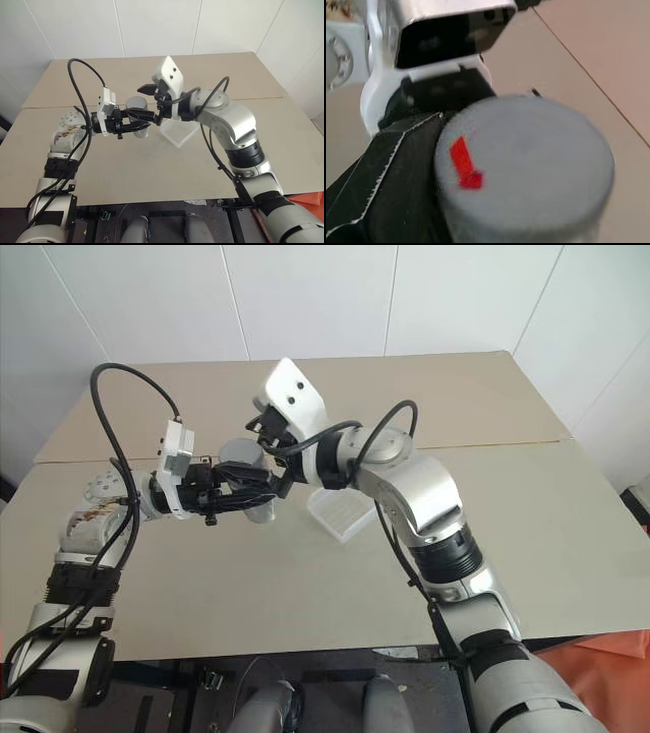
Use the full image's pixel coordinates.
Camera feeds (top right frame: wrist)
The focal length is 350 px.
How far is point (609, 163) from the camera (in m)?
0.087
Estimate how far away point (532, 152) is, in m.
0.087
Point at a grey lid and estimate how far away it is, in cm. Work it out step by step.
Pixel: (522, 150)
Edge pixels: (437, 173), (612, 158)
Apparent size = √((612 − 437)² + (173 − 158)²) = 176 px
True size ≈ 4.4 cm
Depth = focal length × true size / apparent size = 350 × 4.4 / 176 = 8.8 cm
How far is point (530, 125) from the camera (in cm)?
9.4
